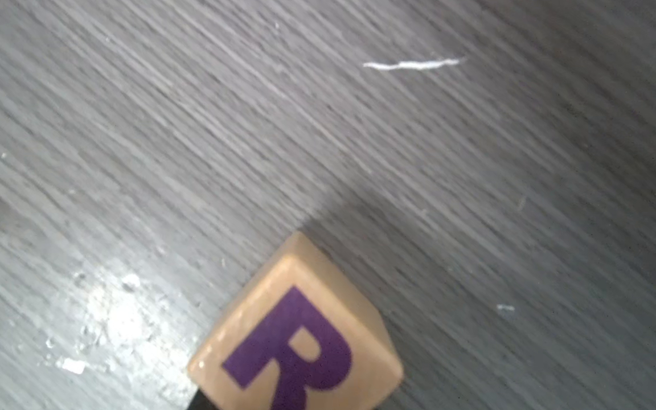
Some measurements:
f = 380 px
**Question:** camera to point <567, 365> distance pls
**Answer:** 101 millimeters

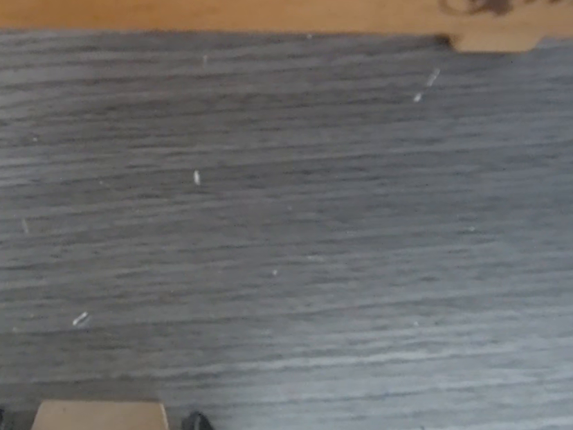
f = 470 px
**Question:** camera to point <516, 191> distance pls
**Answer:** 135 millimeters

